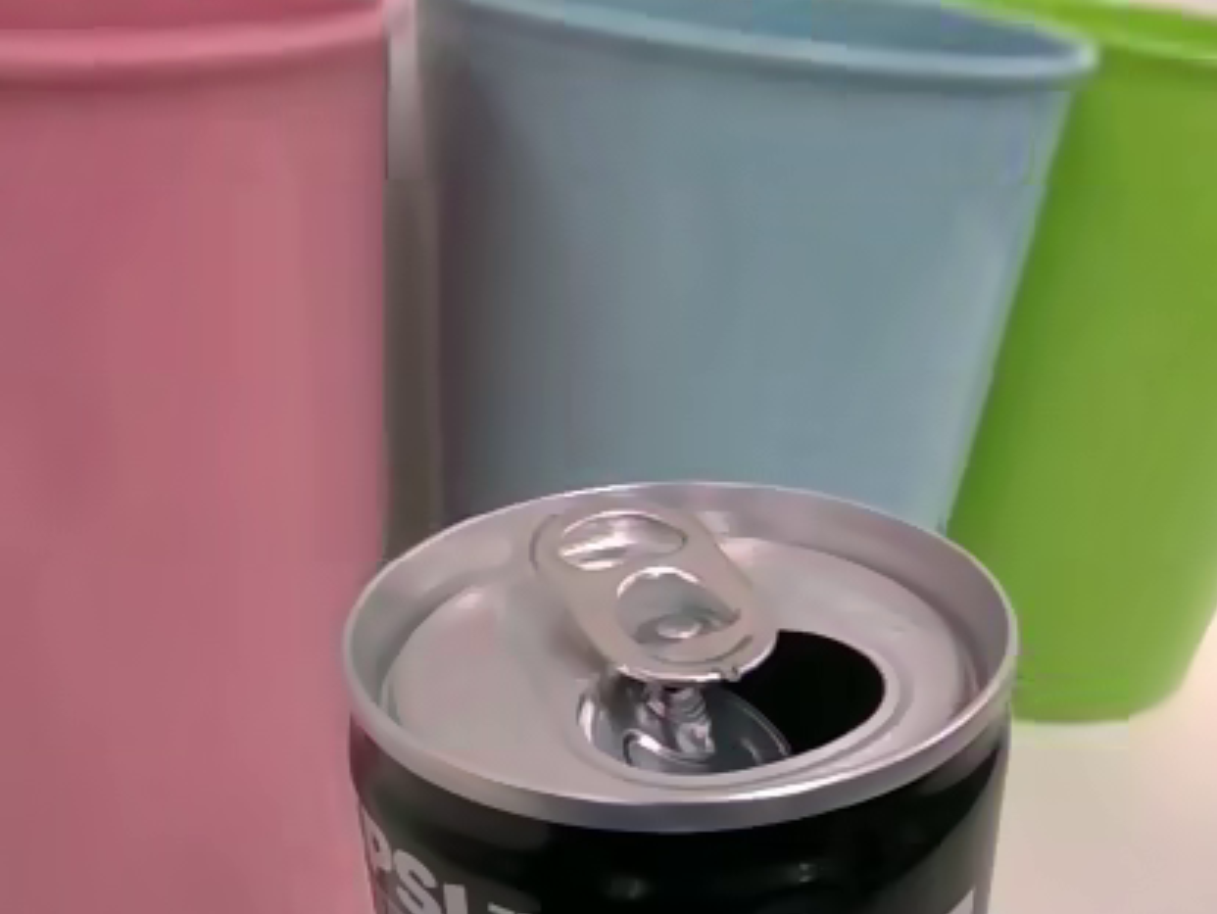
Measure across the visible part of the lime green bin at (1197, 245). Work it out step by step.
Physical size ≈ 25.1 cm
Opposite edges: (1178, 13), (1178, 686)
Size in the image = 686 - 13 = 673 px
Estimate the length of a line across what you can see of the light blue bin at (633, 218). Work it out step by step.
Physical size ≈ 13.6 cm
Opposite edges: (439, 236), (1027, 243)
Size in the image = sqrt((1027 - 439)^2 + (243 - 236)^2) = 588 px
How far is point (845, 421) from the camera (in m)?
0.26
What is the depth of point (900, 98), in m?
0.22
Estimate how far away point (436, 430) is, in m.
0.30
